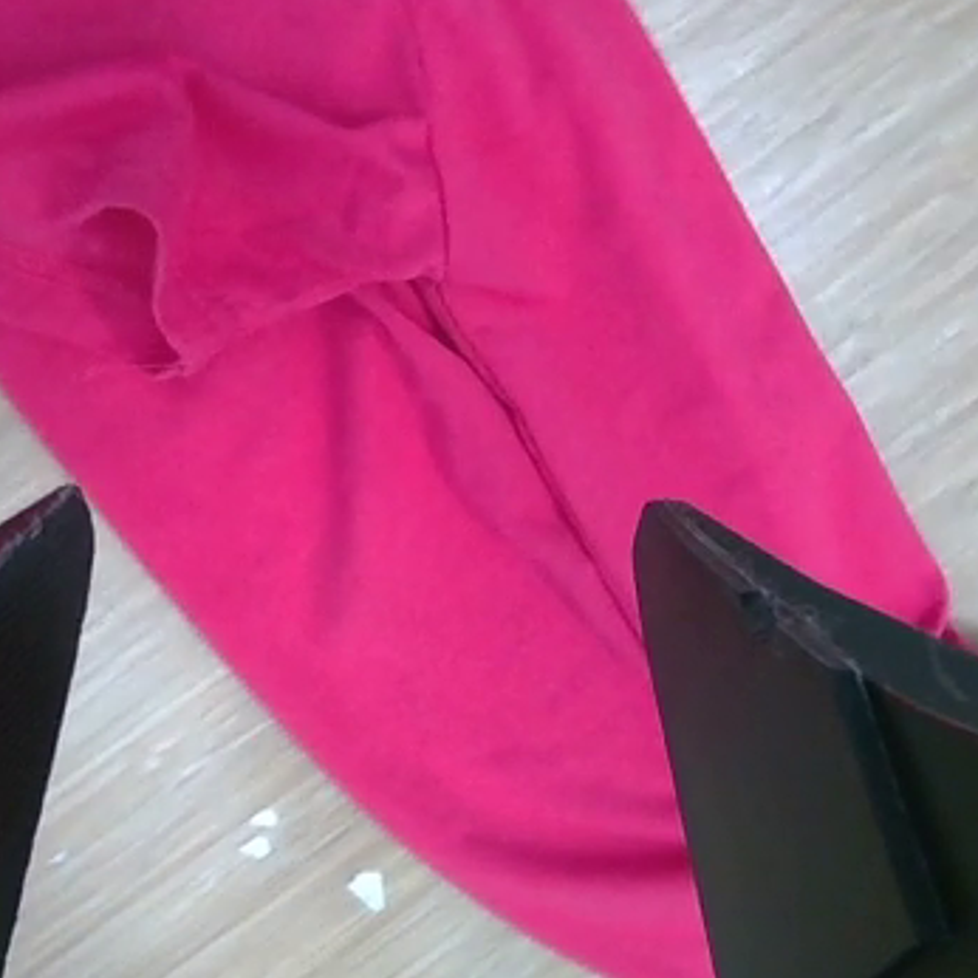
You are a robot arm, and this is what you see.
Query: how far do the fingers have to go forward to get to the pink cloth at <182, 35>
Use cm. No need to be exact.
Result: Close to 16cm.
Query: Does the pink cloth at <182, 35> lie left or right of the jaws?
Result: That's left.
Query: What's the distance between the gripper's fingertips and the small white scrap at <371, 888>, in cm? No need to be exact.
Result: 25cm, roughly.
